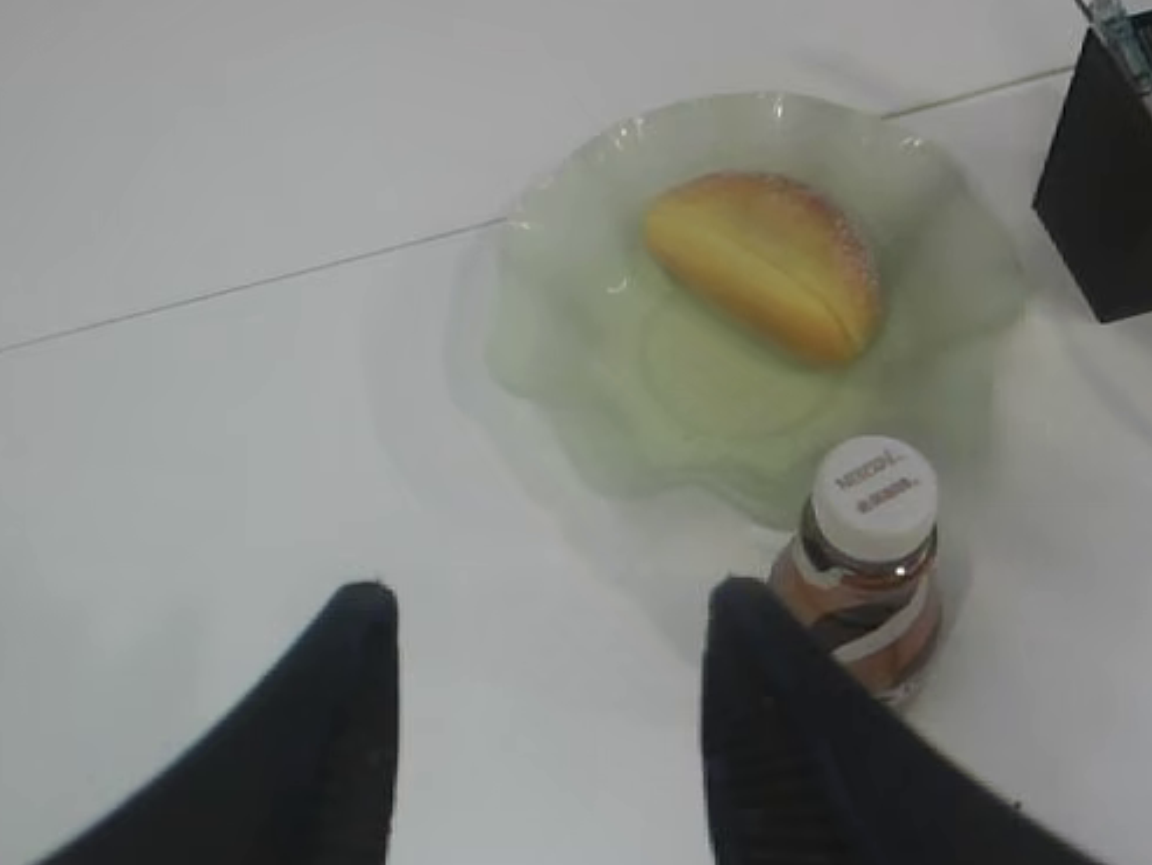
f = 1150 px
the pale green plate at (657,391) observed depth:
521 mm
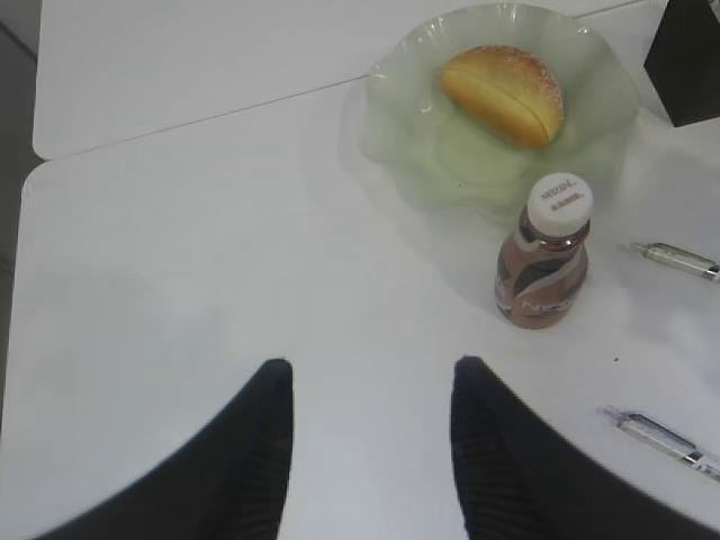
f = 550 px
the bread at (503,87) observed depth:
455 mm
